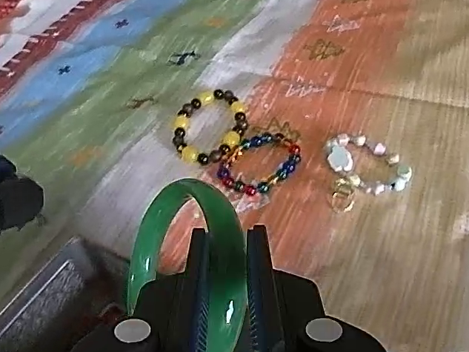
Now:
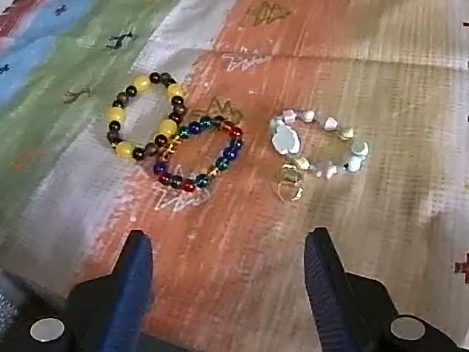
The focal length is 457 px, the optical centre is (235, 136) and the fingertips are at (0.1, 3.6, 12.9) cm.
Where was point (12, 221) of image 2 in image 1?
[74, 207]
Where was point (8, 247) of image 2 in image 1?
[69, 229]
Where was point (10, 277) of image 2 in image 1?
[84, 249]
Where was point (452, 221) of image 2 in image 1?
out of view
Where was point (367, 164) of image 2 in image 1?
[410, 186]
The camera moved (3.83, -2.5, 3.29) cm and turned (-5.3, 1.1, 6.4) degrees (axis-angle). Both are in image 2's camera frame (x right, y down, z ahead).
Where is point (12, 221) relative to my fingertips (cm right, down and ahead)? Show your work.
Match in image 1: (74, 207)
Lens distortion: too large to triangulate
Depth by eye ≈ 30.4 cm
Right of the camera ≈ -16.5 cm
Down from the camera ≈ 6.3 cm
Offset = (right, down, depth) − fingertips = (-16.5, 6.3, 30.4) − (0.1, 3.6, 12.9) = (-16.6, 2.7, 17.5) cm
Between the fingers? no
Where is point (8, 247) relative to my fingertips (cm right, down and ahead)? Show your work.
Match in image 1: (69, 229)
Lens distortion: too large to triangulate
Depth by eye ≈ 28.8 cm
Right of the camera ≈ -16.1 cm
Down from the camera ≈ 7.9 cm
Offset = (right, down, depth) − fingertips = (-16.1, 7.9, 28.8) − (0.1, 3.6, 12.9) = (-16.2, 4.3, 15.9) cm
Between the fingers? no
